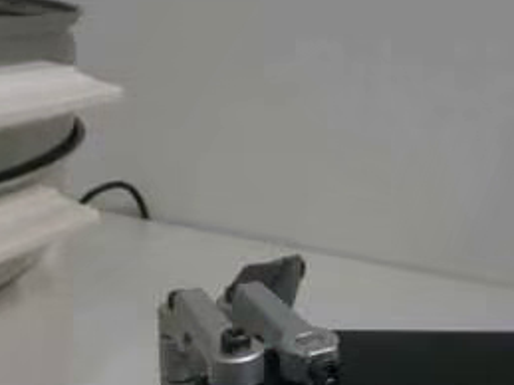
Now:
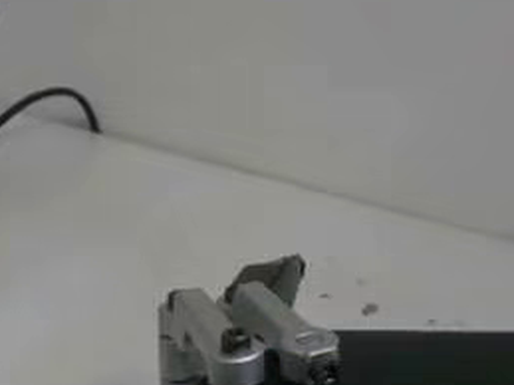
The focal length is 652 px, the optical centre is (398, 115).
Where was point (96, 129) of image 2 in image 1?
[146, 217]
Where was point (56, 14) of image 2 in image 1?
[105, 115]
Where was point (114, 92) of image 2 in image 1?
[160, 181]
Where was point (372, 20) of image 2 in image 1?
[390, 101]
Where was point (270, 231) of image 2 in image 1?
[314, 298]
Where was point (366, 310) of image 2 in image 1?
hidden
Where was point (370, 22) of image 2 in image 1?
[388, 103]
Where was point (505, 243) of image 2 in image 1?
out of view
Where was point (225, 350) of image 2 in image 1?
on the gripper
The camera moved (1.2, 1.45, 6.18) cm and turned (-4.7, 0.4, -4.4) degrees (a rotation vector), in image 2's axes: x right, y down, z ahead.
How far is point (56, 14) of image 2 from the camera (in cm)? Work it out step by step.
Match in image 1: (105, 115)
Lens distortion: small
Corrected for the turn = (105, 115) rotated by (4.7, -0.4, 4.4) degrees = (101, 38)
Disparity in x = 101 - 56 = 45 px
Pixels from centre = 101 - 398 = -297 px
Depth = (focal length * move right - pixels from centre * move ahead) / disparity = (652 * 1.2 - (-297) * 6.18) / 45 = (782.4 - (-1835.46)) / 45 = 2617.86 / 45 = 58.2 cm
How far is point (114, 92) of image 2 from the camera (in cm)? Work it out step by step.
Match in image 1: (160, 181)
Lens distortion: small
Corrected for the turn = (160, 181) rotated by (4.7, -0.4, 4.4) degrees = (153, 109)
Disparity in x = 153 - 114 = 39 px
Pixels from centre = 153 - 398 = -245 px
Depth = (focal length * move right - pixels from centre * move ahead) / disparity = (652 * 1.2 - (-245) * 6.18) / 39 = (782.4 - (-1514.1)) / 39 = 2296.5 / 39 = 58.9 cm
